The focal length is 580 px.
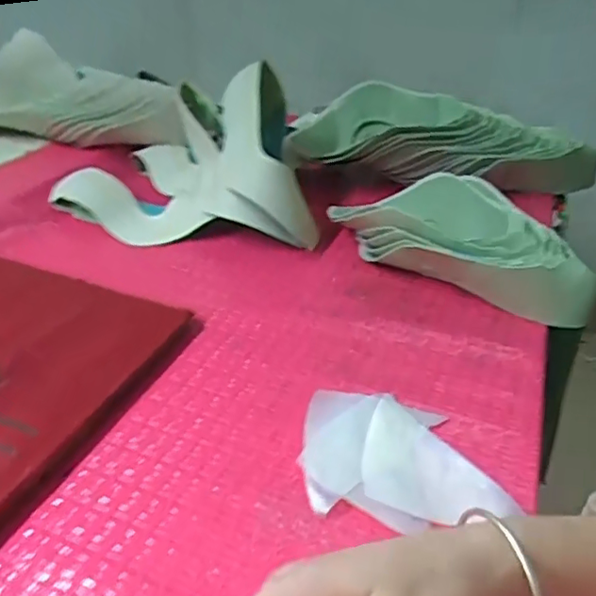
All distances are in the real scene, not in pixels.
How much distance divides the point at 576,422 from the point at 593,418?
50 mm

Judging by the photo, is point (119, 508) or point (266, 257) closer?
point (119, 508)

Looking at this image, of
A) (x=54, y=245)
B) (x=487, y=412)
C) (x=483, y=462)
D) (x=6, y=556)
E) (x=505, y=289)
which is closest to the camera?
(x=6, y=556)

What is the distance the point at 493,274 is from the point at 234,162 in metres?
0.335

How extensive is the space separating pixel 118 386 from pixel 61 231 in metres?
0.347

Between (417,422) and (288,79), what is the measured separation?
6.428ft

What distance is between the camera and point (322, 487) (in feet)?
1.342

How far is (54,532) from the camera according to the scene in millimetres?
385

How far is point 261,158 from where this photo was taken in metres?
0.680

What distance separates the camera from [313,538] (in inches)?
15.09

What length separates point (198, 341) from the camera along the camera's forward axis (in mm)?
562

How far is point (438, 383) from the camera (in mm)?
509

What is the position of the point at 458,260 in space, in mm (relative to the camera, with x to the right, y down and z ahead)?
(156, -36, 566)

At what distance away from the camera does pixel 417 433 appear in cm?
45.0

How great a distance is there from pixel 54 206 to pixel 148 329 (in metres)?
0.338

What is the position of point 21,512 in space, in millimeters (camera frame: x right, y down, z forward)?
(-191, 148, 402)

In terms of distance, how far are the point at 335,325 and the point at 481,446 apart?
18.7 centimetres

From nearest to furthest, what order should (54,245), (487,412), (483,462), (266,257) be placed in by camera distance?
(483,462) < (487,412) < (266,257) < (54,245)

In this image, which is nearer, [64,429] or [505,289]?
[64,429]

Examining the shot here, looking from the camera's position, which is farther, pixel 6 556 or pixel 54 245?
pixel 54 245

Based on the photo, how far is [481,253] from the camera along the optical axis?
565 millimetres

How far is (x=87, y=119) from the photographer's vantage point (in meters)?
0.874

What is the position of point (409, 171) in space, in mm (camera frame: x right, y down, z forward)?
(156, -177, 812)
